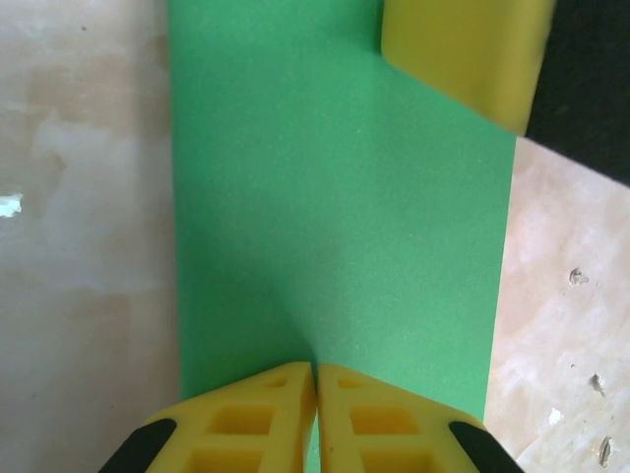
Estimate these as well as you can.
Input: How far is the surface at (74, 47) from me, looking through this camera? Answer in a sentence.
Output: Relative to the camera, the surface at (74, 47) sits at a depth of 6.2 cm.
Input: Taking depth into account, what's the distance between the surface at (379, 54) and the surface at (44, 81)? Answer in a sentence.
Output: The straight-line distance between the surface at (379, 54) and the surface at (44, 81) is 6.4 cm.
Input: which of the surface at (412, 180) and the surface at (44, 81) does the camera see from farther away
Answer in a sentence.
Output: Checking the surface at (412, 180) against the surface at (44, 81), the farther from the camera turns out to be the surface at (412, 180).
